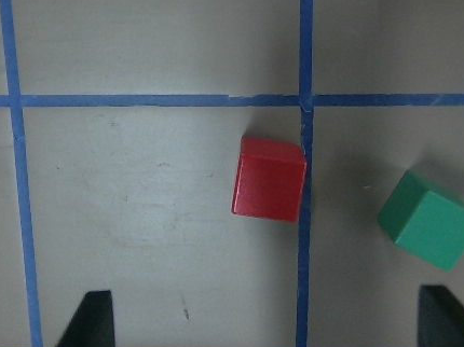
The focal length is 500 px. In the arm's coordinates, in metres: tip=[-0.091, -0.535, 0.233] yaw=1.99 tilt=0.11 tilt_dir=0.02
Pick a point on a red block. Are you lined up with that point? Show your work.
Red block: at (271, 170)
Spot straight below the gripper: (252, 125)
Gap right in the image ≈ 0.014 m
Gap up in the image ≈ -0.024 m
Image right, in the arm's axes = (cos(yaw), sin(yaw)) = (cos(1.99), sin(1.99)) = (-0.407, 0.913)
Image up, in the arm's axes = (-sin(yaw), cos(yaw)) = (-0.913, -0.407)
Move = gap right × image right + gap up × image up = 0.014 × (-0.407, 0.913) + (-0.024) × (-0.913, -0.407) = (0.016, 0.023) m
Goal = tip + move = (-0.091, -0.535) + (0.016, 0.023) = (-0.075, -0.512) m
Distance to move = √(0.016² + 0.023²) = 0.028 m
Lined up (within 0.02 m)? 0.028 ≥ 0.02, so no
